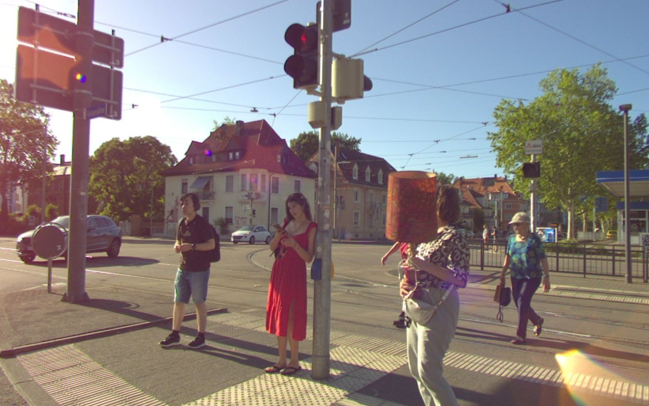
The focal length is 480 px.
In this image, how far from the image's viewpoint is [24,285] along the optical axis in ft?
32.7

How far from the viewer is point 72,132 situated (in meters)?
7.70

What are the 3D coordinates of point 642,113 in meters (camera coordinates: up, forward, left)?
(8.19, 46.75, -29.78)

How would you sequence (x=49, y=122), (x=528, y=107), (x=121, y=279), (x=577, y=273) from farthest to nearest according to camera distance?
1. (x=49, y=122)
2. (x=528, y=107)
3. (x=577, y=273)
4. (x=121, y=279)

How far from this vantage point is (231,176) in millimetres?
51593

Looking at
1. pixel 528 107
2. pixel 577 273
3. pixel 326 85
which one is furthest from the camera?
pixel 528 107

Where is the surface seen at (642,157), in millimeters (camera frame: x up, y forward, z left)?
(4195, 47439, -30243)

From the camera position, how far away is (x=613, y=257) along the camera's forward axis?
28119 millimetres

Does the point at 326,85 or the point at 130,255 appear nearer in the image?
the point at 326,85

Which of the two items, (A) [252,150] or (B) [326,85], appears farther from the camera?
(A) [252,150]

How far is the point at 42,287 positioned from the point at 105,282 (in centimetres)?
194

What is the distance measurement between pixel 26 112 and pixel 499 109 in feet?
176

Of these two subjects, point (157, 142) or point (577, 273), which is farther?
point (157, 142)

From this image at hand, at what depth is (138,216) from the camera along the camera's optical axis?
189 ft

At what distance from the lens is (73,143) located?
774 cm

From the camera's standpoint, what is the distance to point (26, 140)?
173 ft

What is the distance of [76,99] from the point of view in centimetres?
781

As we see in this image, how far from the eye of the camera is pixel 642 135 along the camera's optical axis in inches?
1843

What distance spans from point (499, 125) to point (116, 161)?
50.1 metres

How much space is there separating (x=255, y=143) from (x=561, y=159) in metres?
30.4

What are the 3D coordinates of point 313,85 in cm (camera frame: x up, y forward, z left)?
(101, 427, 10)

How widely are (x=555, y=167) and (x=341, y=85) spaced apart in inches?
1876

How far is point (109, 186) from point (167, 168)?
9.56 metres
